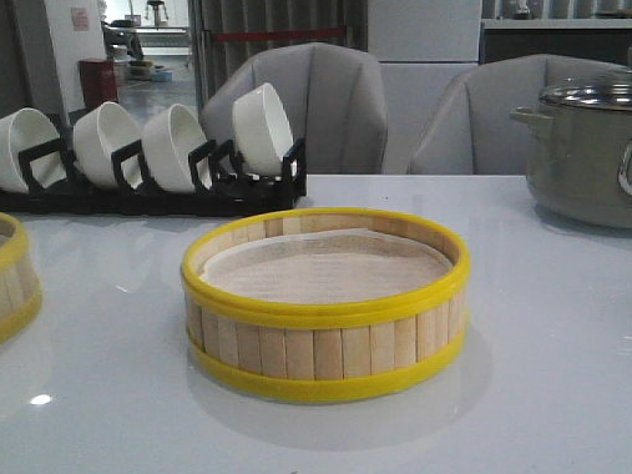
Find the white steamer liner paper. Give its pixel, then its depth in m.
(322, 266), 0.546 m
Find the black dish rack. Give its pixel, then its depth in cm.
(217, 192), 75.4 cm
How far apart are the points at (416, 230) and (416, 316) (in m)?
0.161
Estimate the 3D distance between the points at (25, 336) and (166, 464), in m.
0.218
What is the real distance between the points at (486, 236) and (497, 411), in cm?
34.7
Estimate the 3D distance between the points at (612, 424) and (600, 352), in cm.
9.6
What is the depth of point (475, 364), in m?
0.450
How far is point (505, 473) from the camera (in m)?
0.344
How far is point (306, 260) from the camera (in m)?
0.557
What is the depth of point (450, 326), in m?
0.435
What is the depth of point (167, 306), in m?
0.542
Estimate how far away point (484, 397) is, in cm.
41.2
